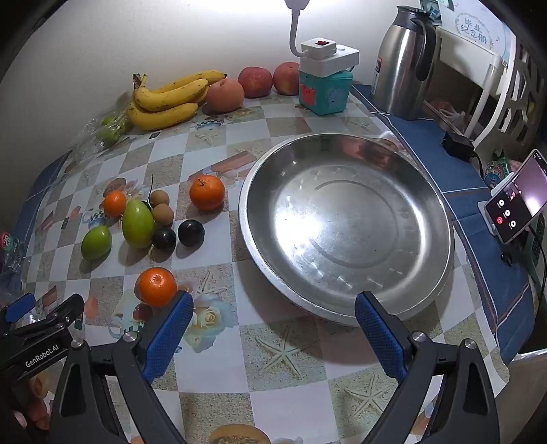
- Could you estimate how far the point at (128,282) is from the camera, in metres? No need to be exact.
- 0.19 m
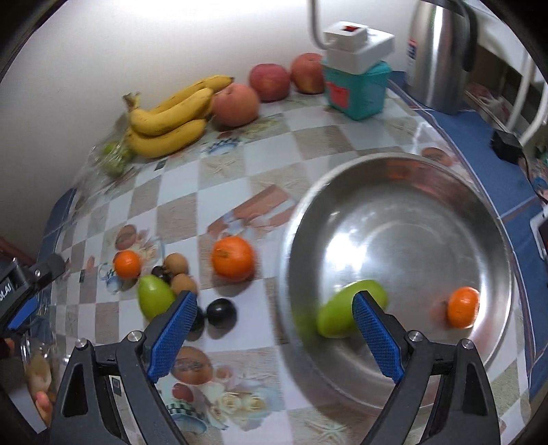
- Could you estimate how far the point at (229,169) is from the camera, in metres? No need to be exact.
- 0.25 m
